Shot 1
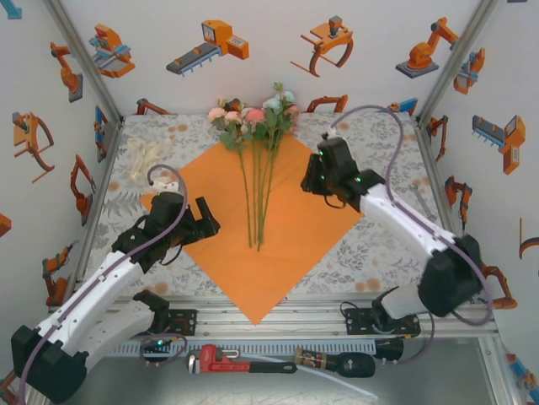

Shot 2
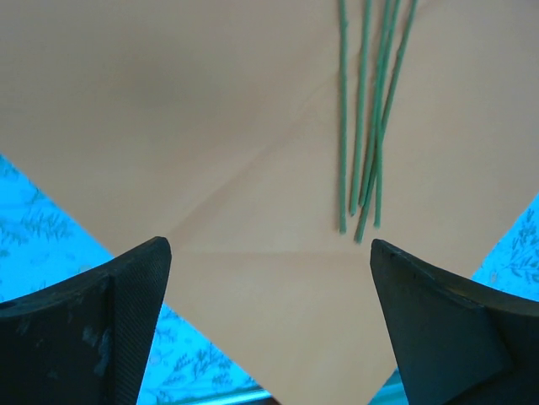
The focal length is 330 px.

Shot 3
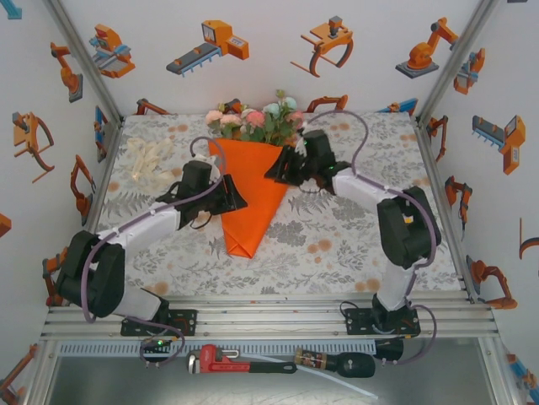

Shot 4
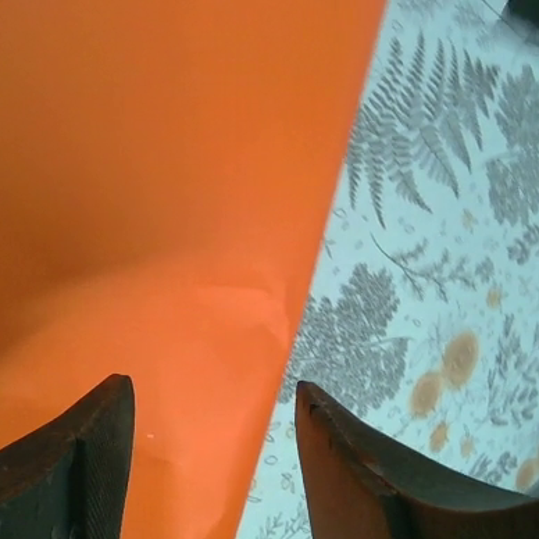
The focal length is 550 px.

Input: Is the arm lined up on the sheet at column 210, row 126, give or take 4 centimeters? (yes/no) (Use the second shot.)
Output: No.
